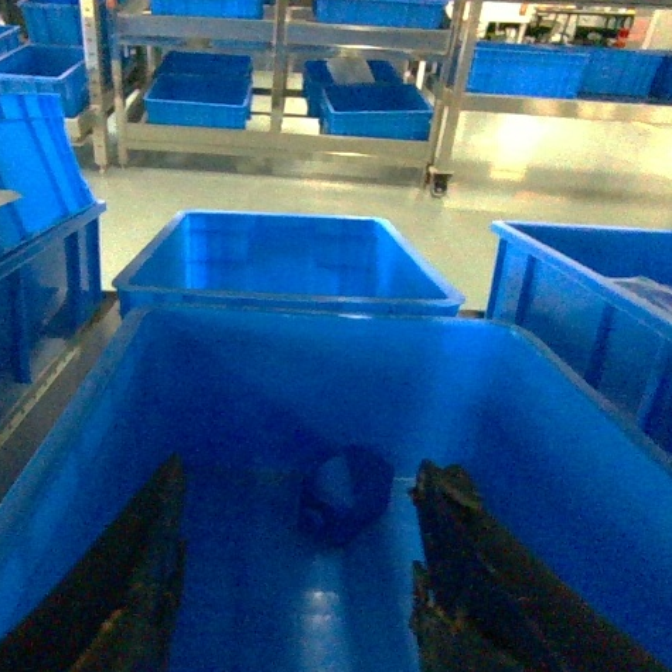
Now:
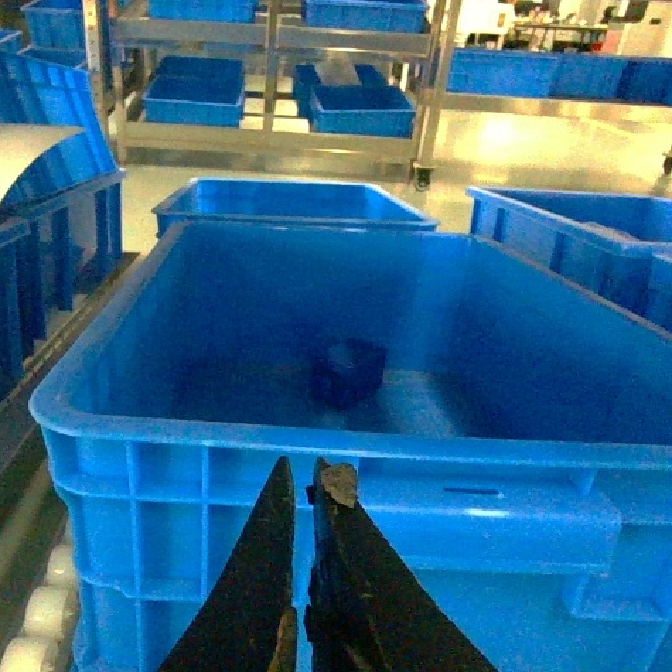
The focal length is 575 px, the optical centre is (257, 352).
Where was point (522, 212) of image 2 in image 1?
[560, 268]
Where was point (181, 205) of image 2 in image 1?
[158, 259]
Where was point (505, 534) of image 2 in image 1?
out of view
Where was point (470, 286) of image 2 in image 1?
[499, 390]
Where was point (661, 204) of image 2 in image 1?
out of view
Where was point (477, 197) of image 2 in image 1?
[504, 236]
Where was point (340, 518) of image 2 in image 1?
on the gripper
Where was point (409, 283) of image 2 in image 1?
[423, 380]
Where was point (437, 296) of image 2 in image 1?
[458, 395]
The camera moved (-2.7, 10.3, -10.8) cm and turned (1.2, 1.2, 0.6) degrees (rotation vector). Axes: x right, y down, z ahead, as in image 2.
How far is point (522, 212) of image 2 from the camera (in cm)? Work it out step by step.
In image 1: (560, 268)
Lens distortion: small
With the camera's turn undone = (560, 268) rotated by (-1.2, -1.2, -0.6) degrees = (543, 278)
Shift in y = 278 - 212 = 66 px
Pixels from centre = 278 - 352 = -74 px
Depth = (focal length * move down - pixels from centre * move ahead) / shift = (575 * 10.3 - (-74) * (-10.8)) / 66 = (5922.5 - 799.2) / 66 = 5123.3 / 66 = 77.6 cm
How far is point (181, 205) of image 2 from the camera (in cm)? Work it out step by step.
In image 1: (158, 259)
Lens distortion: small
With the camera's turn undone = (158, 259) rotated by (-1.2, -1.2, -0.6) degrees = (145, 272)
Shift in y = 272 - 205 = 67 px
Pixels from centre = 272 - 352 = -80 px
Depth = (focal length * move down - pixels from centre * move ahead) / shift = (575 * 10.3 - (-80) * (-10.8)) / 67 = (5922.5 - 864) / 67 = 5058.5 / 67 = 75.5 cm
